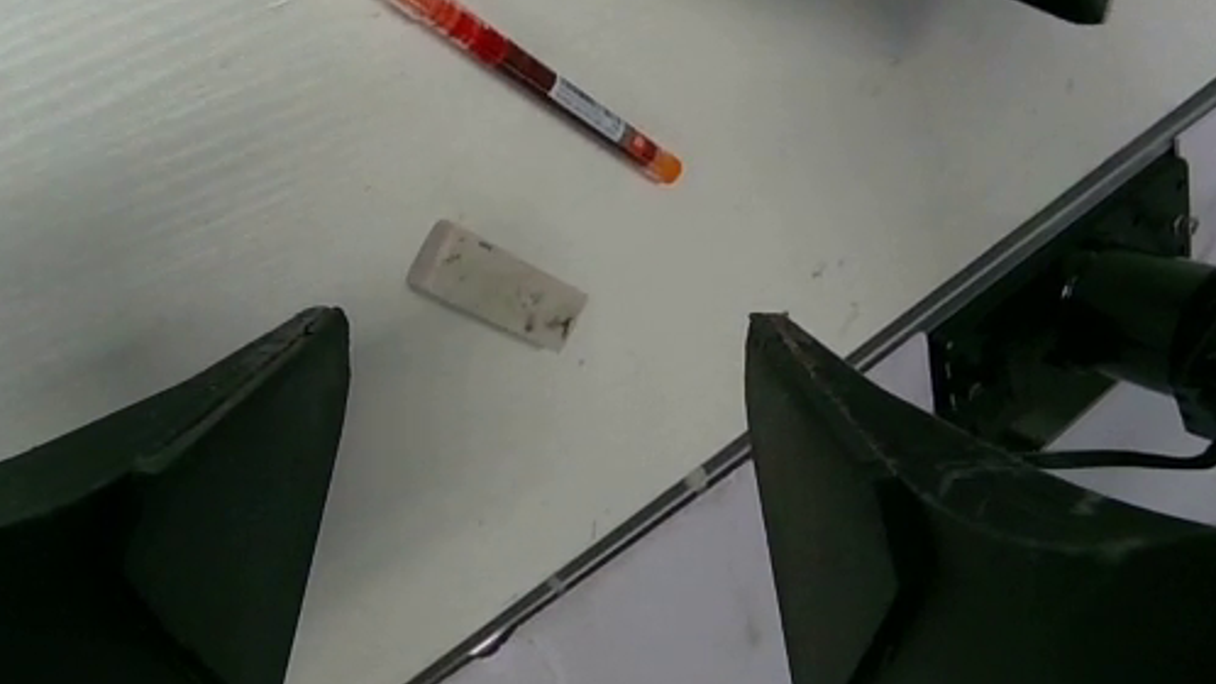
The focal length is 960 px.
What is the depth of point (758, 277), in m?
0.35
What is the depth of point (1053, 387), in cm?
47.5
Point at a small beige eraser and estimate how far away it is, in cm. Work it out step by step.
Position in the image: (467, 274)
Opposite edges: (481, 320), (513, 257)
Size in the image = √((513 − 481)² + (320 − 257)²) = 71 px
True size ≈ 2.1 cm
Depth = focal length × true size / size in the image = 960 × 2.1 / 71 = 28.4 cm
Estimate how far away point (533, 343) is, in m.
0.30
